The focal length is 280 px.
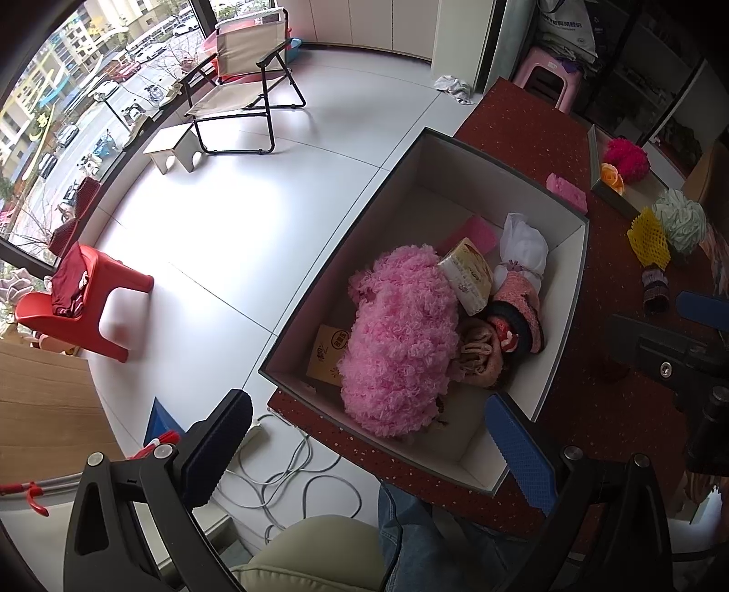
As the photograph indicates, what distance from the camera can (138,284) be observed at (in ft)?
2.778

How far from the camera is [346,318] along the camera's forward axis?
29.1 centimetres

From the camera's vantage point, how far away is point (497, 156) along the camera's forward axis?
349mm

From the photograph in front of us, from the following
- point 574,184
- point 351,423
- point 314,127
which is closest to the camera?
point 351,423

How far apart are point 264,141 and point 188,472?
137.0 cm

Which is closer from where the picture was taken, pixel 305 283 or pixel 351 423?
pixel 351 423

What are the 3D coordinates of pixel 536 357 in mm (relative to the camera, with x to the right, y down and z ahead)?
(155, 43, 221)

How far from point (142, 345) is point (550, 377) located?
1264mm

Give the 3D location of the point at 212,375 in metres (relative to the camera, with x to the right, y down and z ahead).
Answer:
(-0.525, 0.218, 0.832)

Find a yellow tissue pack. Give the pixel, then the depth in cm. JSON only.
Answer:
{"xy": [469, 275], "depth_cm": 21.6}

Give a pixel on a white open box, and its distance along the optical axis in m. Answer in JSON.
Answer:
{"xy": [496, 181], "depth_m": 0.255}

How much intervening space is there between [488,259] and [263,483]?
887mm

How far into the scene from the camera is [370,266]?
1.000 ft

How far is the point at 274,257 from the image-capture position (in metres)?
0.922

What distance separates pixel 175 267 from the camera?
3.073 feet

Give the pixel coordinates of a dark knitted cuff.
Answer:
[654, 286]

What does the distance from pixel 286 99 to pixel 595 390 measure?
5.486 feet

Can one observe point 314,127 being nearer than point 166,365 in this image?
No

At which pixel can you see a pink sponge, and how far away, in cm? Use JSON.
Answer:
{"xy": [474, 230], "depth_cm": 29.4}

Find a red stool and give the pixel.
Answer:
[100, 296]

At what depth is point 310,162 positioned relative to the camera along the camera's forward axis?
102.0 cm

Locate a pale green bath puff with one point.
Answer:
(681,218)

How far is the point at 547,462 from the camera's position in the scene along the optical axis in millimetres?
57
